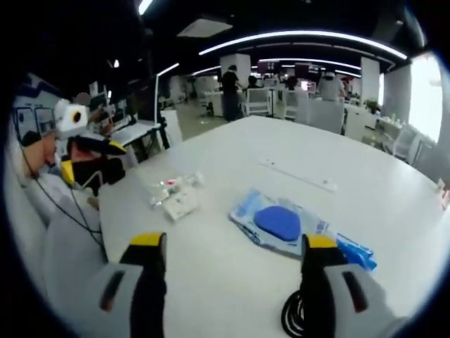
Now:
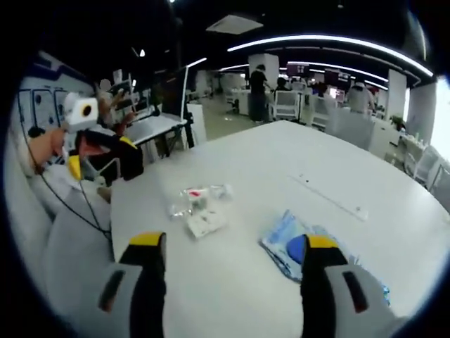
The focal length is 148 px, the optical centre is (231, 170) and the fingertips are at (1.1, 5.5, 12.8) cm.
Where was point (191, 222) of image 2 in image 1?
[168, 205]
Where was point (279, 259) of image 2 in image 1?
[248, 229]
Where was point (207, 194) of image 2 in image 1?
[180, 182]
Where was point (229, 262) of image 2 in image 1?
[203, 236]
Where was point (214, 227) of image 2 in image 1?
[188, 208]
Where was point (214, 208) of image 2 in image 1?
[186, 191]
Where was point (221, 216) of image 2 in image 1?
[193, 196]
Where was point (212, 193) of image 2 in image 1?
[185, 181]
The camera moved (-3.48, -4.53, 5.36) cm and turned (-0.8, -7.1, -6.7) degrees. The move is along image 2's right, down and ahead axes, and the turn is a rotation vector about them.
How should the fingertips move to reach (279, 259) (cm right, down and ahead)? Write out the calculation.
Match in image 1: (248, 229)
Lens distortion: too large to triangulate
Depth by eye ≈ 23.9 cm
Right of the camera ≈ 9.2 cm
Down from the camera ≈ 17.2 cm
From the fingertips = (right, down, depth) - fingertips = (9.2, 17.2, 23.9) - (1.1, 5.5, 12.8) = (8.1, 11.7, 11.1) cm
Between the fingers? no
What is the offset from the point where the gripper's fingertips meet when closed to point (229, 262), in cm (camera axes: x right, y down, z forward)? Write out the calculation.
Match in image 1: (203, 236)
Lens distortion: too large to triangulate
Depth by eye ≈ 25.2 cm
Right of the camera ≈ -0.5 cm
Down from the camera ≈ 18.0 cm
From the fingertips = (right, down, depth) - fingertips = (-0.5, 18.0, 25.2) - (1.1, 5.5, 12.8) = (-1.6, 12.5, 12.4) cm
Between the fingers? no
